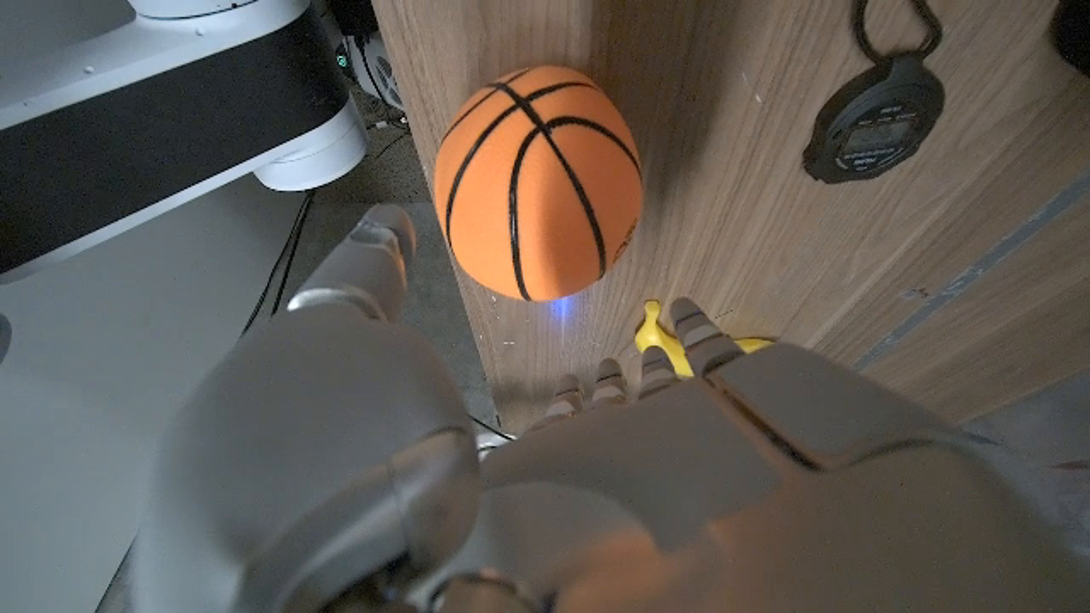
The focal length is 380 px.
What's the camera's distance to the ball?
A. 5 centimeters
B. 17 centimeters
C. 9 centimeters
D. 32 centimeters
B.
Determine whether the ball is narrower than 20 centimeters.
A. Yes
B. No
A.
